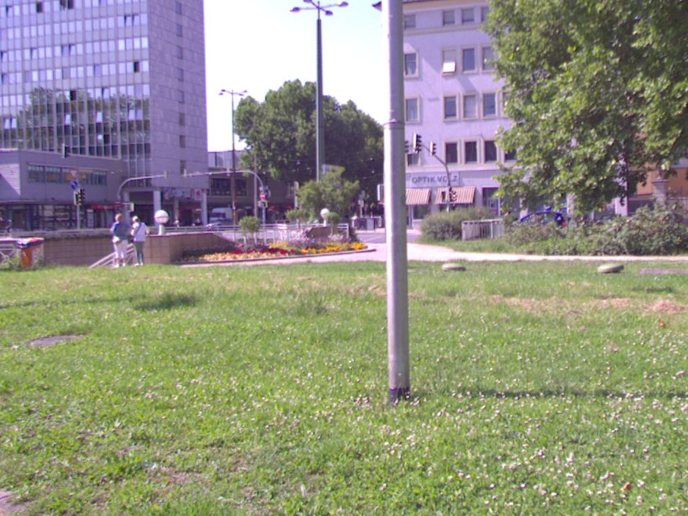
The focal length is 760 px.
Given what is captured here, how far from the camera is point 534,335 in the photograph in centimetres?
672

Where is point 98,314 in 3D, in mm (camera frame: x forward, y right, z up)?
(9601, -2957, -662)

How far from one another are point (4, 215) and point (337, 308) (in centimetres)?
8080

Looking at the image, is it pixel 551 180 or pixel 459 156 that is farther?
pixel 459 156

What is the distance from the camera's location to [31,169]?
266ft

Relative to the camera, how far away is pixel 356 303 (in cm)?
899

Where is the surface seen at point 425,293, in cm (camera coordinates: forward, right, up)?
(970, 106, -44)

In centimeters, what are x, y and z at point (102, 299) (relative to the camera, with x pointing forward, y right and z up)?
(1083, -330, -55)

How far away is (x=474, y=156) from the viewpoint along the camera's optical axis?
66.3m

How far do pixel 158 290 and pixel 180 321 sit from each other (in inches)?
116

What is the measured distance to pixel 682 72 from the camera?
77.6 feet

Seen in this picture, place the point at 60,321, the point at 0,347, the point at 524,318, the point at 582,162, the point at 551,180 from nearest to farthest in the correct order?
1. the point at 524,318
2. the point at 0,347
3. the point at 60,321
4. the point at 582,162
5. the point at 551,180

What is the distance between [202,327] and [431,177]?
54.7 meters

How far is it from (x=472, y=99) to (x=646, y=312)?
54788 mm

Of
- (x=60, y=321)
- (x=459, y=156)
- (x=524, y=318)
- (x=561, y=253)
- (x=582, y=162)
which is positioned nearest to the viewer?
(x=524, y=318)

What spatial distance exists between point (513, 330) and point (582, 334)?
2.06ft

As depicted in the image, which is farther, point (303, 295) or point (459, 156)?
point (459, 156)

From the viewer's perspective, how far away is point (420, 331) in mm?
7399

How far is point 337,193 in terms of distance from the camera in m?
40.4

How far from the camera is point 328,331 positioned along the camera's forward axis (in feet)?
24.4

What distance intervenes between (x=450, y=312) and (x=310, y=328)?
1614 millimetres

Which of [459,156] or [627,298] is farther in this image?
[459,156]

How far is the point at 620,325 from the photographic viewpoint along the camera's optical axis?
702 centimetres
